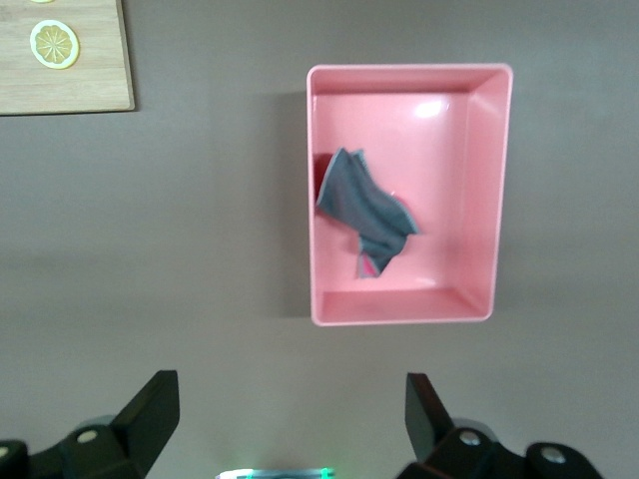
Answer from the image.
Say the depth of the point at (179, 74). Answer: The point at (179, 74) sits about 532 mm away.
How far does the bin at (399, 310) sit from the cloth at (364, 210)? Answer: Approximately 152 mm.
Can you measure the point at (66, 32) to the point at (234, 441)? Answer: It's about 668 mm.
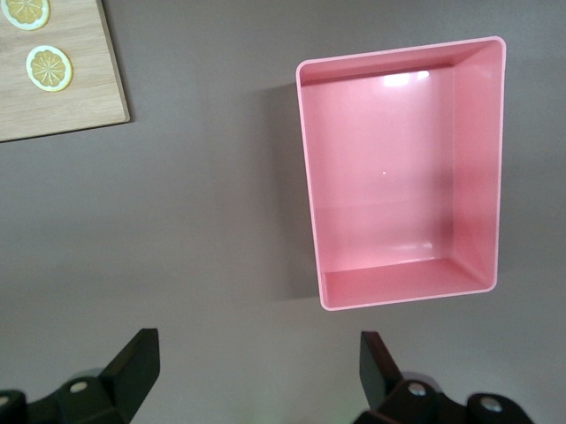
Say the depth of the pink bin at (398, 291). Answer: The pink bin at (398, 291) sits about 492 mm away.
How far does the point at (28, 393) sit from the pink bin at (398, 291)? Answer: Approximately 669 mm.
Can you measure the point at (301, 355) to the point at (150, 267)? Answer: It's about 302 mm.
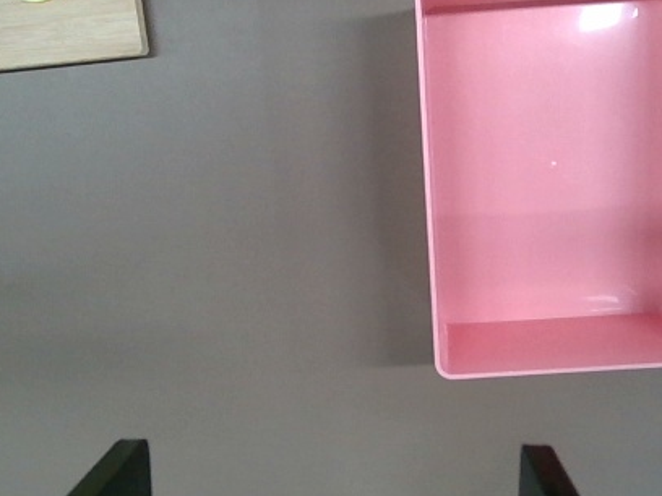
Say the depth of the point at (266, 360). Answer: The point at (266, 360) sits about 648 mm away.
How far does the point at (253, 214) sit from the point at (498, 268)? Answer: Approximately 243 mm.
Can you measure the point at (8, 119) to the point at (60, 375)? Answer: It's about 261 mm.
